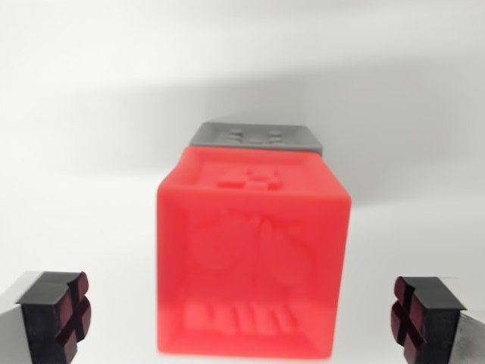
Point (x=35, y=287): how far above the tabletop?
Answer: 11.9 cm
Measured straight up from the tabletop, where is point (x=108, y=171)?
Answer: 0.0 cm
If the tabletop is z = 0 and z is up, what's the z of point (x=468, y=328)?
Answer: 13.0 cm
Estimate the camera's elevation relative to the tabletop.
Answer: 20.4 cm
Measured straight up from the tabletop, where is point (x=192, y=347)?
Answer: 10.5 cm
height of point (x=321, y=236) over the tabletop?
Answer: 10.3 cm
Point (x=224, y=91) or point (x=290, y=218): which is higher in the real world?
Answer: point (x=290, y=218)
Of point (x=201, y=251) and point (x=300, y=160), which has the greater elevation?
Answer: point (x=201, y=251)
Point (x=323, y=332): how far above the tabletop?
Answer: 10.4 cm
